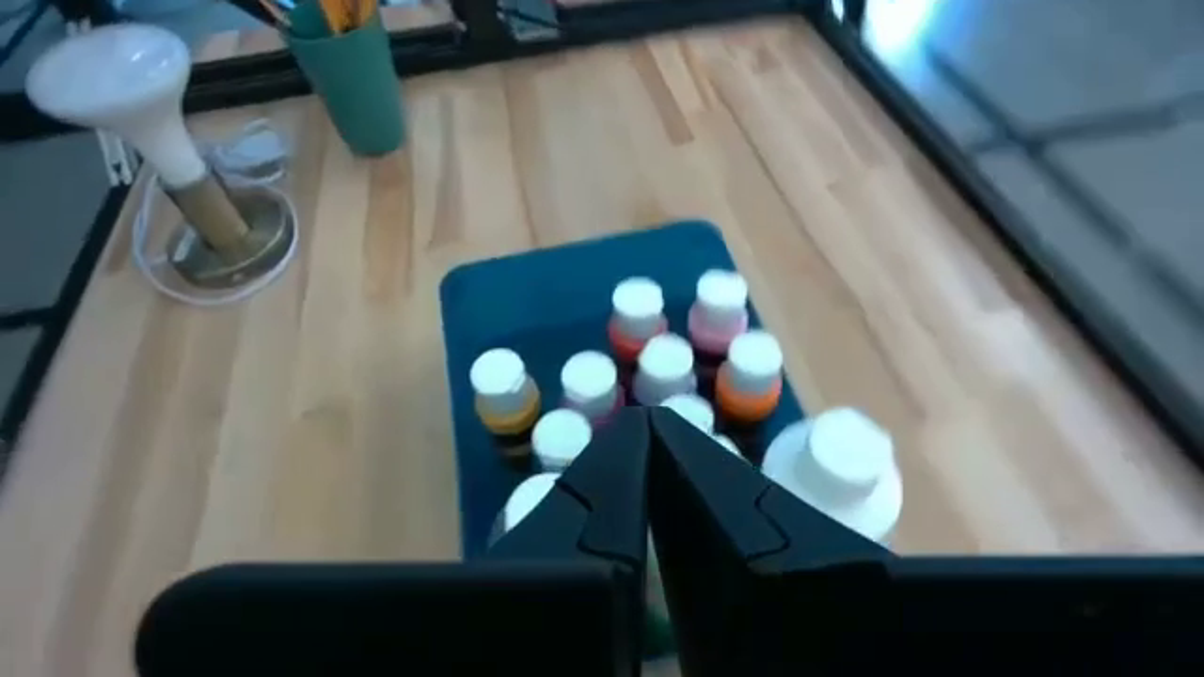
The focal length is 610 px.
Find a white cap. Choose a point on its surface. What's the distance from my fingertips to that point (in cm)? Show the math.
Where the fingertips would meet: pixel (658, 438), depth ~ 10.9 cm
White cap: pixel (561, 433), depth ~ 23.8 cm
Ahead = object depth - fingertip depth = 23.8 - 10.9 = 12.9 cm
Right of the fingertips ~ -2.5 cm
Down from the fingertips ~ 2.0 cm
Total distance = sqrt(ahead**2 + right**2 + down**2) = sqrt(12.9**2 + (-2.5)**2 + 2.0**2) = 13.3 cm
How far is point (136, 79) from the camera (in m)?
0.38
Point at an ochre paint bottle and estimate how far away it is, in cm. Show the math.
Position in the image: (503, 386)
Opposite edges: (481, 422), (538, 393)
Size in the image = sqrt((538 - 481)**2 + (422 - 393)**2) = 64 px
Physical size ~ 3.2 cm
Distance from the camera = focal length * physical size / size in the image = 610 * 3.2 / 64 = 30.5 cm
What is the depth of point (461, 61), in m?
0.68
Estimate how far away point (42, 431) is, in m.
0.42
